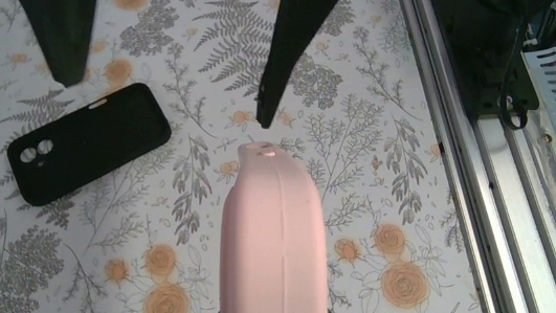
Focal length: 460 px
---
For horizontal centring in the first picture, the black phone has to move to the right.
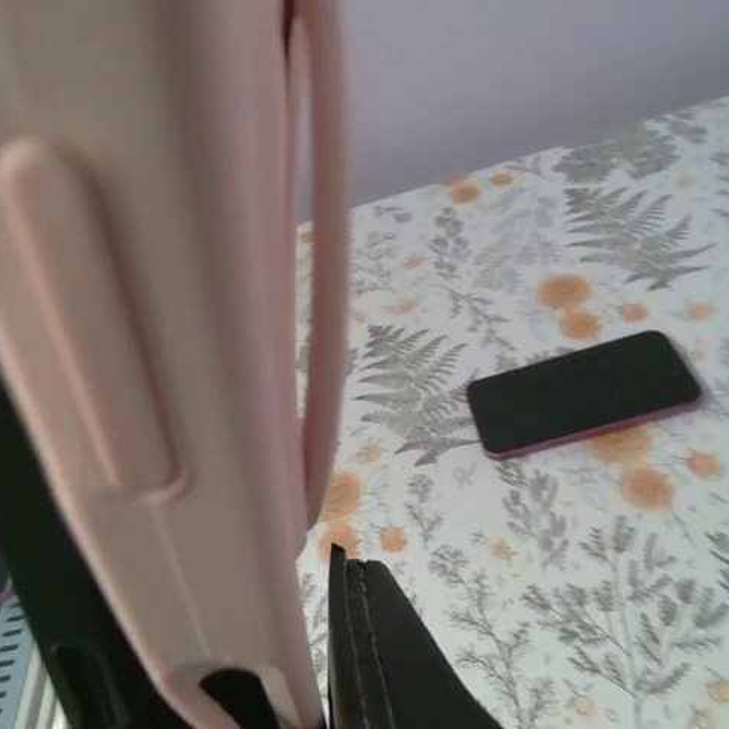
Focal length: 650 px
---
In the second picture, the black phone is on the right.
